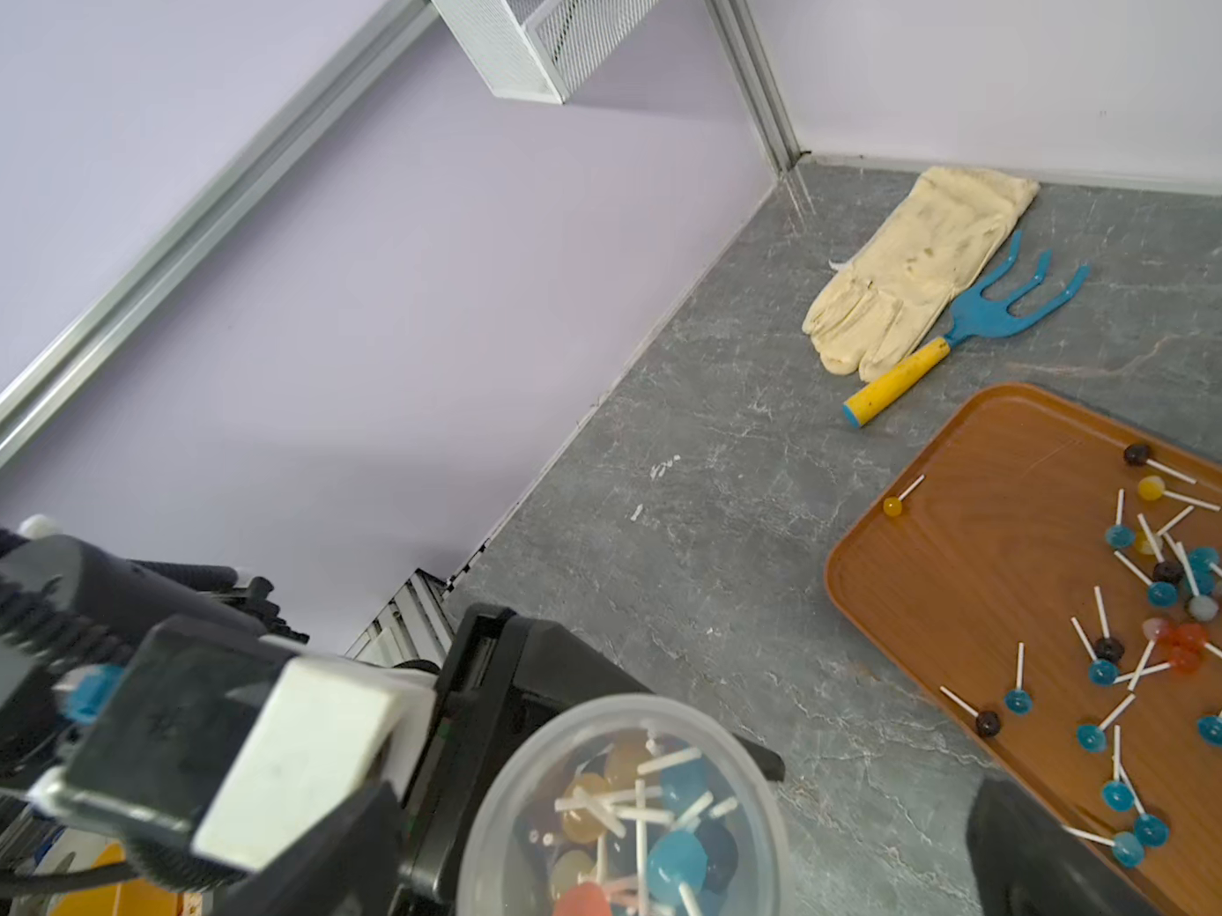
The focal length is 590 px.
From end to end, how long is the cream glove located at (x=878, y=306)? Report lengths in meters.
around 0.248 m
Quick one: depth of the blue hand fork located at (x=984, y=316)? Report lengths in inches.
Roughly 20.4 in from the viewpoint.
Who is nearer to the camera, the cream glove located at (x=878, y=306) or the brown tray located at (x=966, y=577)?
The brown tray, by the look of it.
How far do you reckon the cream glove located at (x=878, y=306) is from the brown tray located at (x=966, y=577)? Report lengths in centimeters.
27.2 cm
